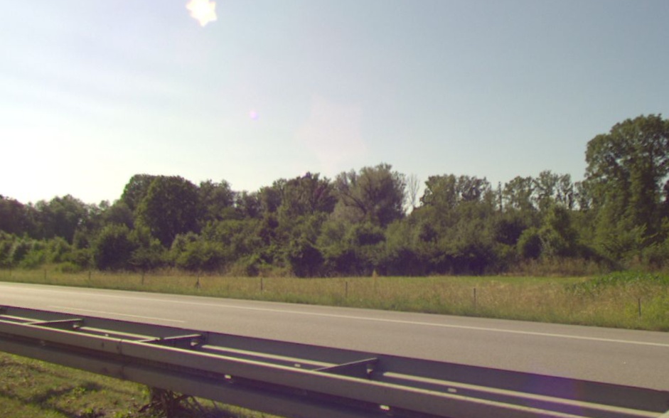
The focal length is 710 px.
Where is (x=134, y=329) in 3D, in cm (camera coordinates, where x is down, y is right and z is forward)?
(218, -369, 1318)

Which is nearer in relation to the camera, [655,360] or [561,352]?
[655,360]

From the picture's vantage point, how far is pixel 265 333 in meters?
12.9

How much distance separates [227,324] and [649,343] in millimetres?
8091

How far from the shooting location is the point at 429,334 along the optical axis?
42.5 ft

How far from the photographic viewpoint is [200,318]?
15.9 meters

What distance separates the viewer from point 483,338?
1261 cm

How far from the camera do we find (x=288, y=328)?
46.1ft

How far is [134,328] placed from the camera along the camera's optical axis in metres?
13.4

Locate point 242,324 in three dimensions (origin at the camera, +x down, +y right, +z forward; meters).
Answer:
(2.33, -1.91, 14.67)

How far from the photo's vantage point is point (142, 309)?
18386 mm

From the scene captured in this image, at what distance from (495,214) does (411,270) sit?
8.99 m

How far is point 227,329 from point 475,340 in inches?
187

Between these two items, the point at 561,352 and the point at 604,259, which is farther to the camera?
the point at 604,259

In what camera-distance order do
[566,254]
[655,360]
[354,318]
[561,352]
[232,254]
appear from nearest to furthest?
1. [655,360]
2. [561,352]
3. [354,318]
4. [566,254]
5. [232,254]

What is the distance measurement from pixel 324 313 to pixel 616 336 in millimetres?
7408

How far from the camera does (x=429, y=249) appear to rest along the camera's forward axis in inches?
2360

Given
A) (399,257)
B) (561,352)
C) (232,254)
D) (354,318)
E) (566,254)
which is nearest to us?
(561,352)

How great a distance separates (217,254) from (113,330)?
60.9m

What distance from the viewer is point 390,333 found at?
12.9 m

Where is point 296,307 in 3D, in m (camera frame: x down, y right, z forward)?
(2.76, -1.09, 20.37)

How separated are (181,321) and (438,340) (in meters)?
5.97

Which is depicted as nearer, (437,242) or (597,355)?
(597,355)
